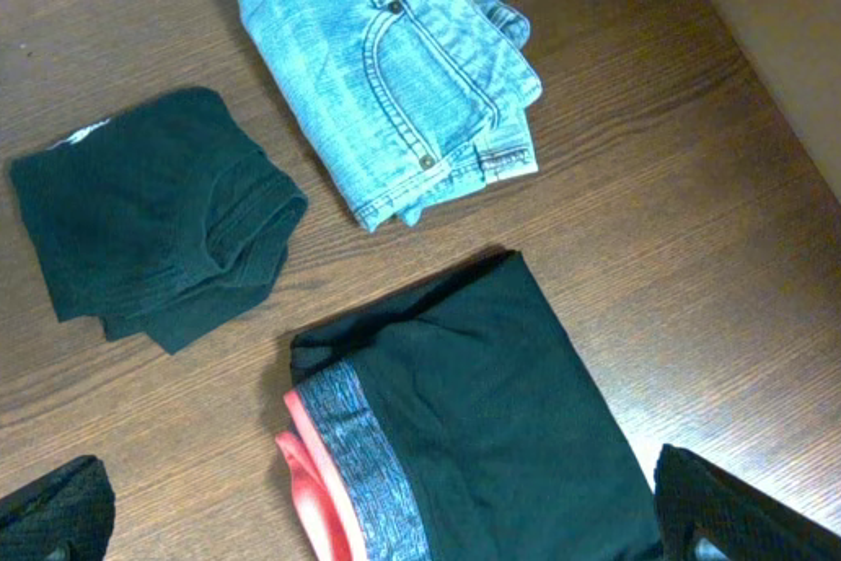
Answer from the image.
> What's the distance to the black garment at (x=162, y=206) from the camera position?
Its depth is about 337 millimetres.
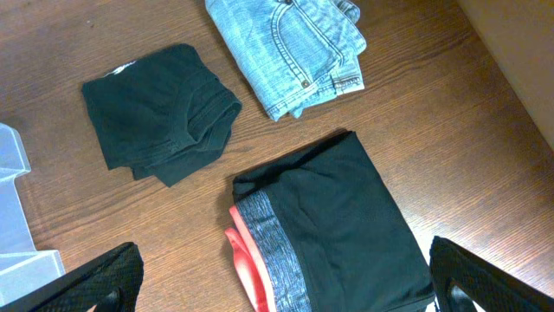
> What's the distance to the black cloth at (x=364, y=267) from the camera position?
Its depth is about 323 millimetres.
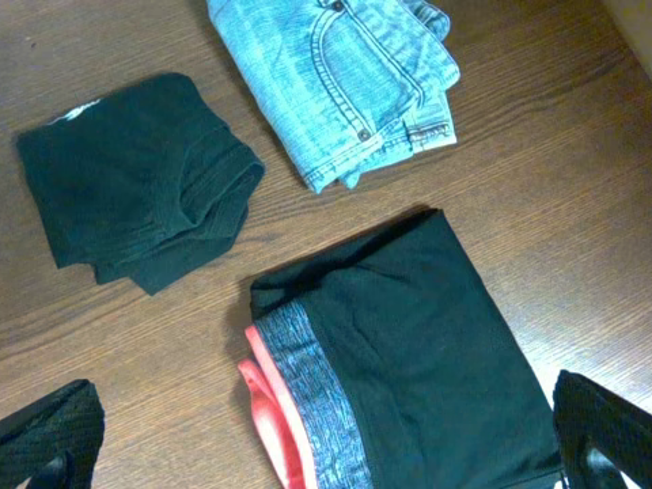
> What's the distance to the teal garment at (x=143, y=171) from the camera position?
Its depth is about 336 millimetres.
